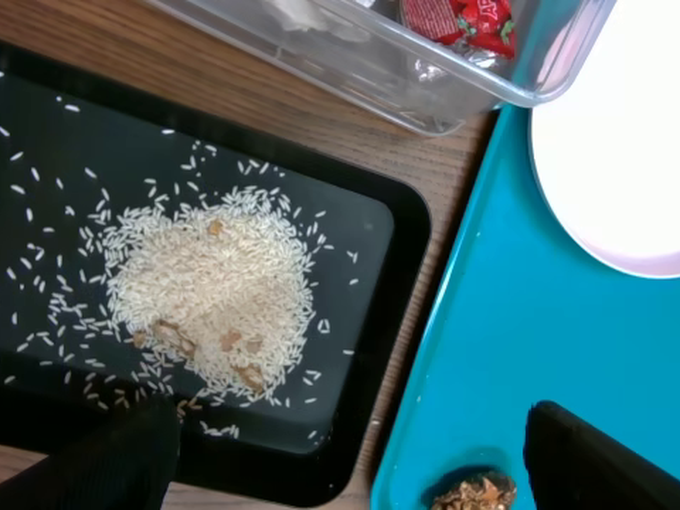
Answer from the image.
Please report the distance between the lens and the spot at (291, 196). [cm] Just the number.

27.1

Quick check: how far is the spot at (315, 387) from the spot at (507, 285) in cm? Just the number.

13.9

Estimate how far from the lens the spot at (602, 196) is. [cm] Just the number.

29.5

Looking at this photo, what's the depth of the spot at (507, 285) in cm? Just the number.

29.5

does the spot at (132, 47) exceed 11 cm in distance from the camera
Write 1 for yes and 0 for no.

1

